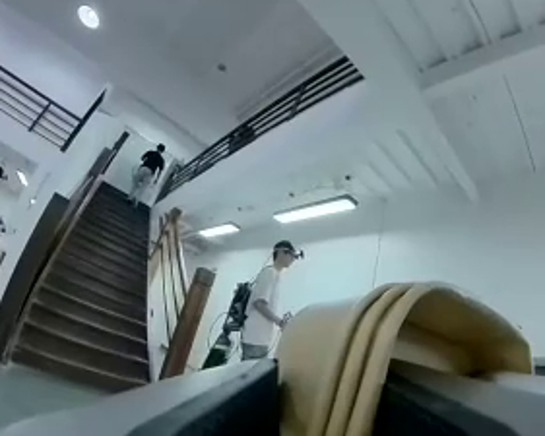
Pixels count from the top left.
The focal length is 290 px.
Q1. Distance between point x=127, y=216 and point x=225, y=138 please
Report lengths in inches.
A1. Looks like 85.6 inches.

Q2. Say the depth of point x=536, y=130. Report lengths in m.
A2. 1.577 metres, roughly.

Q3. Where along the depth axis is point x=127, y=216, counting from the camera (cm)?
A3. I'd estimate 494.1 centimetres.

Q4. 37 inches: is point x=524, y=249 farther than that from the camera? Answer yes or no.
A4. yes

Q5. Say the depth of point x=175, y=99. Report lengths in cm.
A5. Roughly 673.9 centimetres.

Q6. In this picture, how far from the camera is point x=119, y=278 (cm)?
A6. It's 340.5 centimetres away.

